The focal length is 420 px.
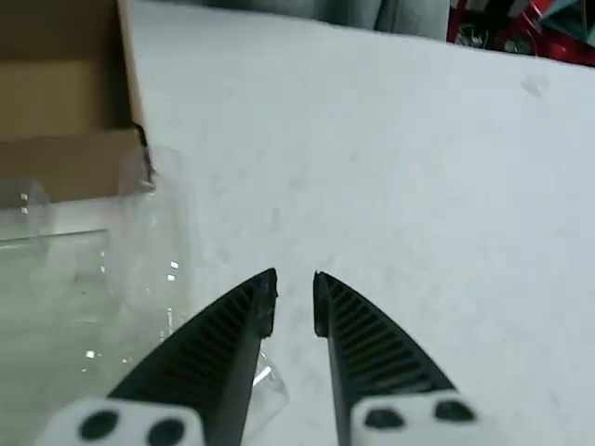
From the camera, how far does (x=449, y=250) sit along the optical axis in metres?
0.28

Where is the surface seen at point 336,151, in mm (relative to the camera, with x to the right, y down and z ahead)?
(22, -54, 315)

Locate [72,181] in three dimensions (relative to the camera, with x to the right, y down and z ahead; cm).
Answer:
(-14.2, -2.5, 25.5)

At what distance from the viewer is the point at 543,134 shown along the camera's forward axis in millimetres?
367

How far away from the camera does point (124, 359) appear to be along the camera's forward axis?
0.21 metres

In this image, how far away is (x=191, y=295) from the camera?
234mm

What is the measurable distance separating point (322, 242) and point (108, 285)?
0.414 ft

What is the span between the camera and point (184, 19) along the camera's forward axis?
37.4cm

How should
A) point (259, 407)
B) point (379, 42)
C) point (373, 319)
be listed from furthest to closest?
point (379, 42) → point (259, 407) → point (373, 319)

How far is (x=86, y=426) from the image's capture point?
0.07 metres

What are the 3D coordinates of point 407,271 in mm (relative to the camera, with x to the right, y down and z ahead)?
(64, 31, 267)

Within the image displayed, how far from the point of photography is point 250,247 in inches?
10.13

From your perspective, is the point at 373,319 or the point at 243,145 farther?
the point at 243,145

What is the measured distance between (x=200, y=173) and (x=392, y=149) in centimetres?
14.7

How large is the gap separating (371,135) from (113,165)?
18.8 centimetres

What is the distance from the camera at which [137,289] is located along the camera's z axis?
23.1 cm

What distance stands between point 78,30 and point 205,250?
214mm

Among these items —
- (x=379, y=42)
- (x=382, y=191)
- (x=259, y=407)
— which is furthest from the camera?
(x=379, y=42)

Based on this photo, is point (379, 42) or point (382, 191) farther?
point (379, 42)

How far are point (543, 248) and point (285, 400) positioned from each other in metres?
0.21

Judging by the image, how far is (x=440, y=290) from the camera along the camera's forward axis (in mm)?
264

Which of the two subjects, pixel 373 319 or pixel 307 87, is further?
pixel 307 87

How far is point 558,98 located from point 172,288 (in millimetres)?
391
